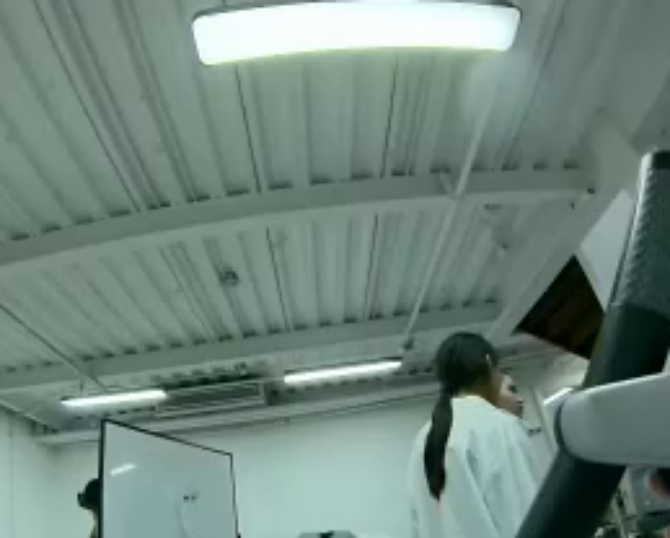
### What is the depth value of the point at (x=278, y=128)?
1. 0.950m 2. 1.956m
2

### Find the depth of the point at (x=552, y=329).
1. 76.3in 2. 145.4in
2

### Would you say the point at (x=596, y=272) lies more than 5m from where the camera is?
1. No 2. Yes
1

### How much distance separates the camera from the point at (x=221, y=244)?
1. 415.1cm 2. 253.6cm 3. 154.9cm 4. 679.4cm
2

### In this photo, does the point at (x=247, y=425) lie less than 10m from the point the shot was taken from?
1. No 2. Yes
2

